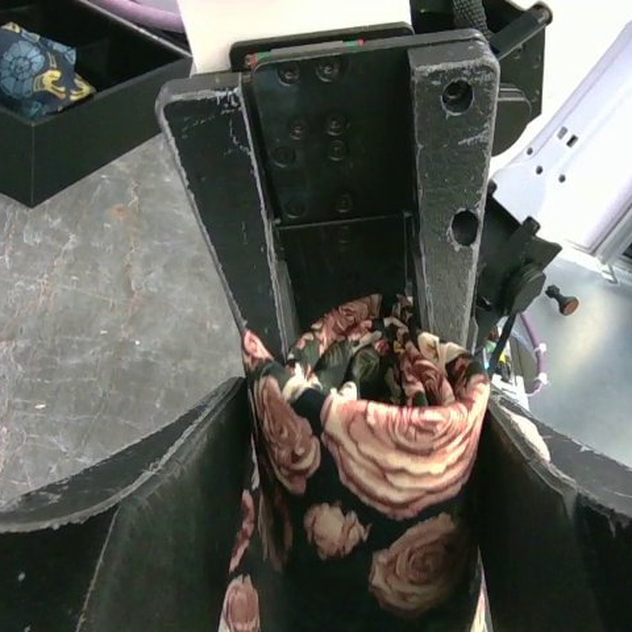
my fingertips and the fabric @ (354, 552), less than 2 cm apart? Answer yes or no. No.
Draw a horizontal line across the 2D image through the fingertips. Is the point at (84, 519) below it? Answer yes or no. Yes.
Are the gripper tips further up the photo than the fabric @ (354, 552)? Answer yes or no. Yes.
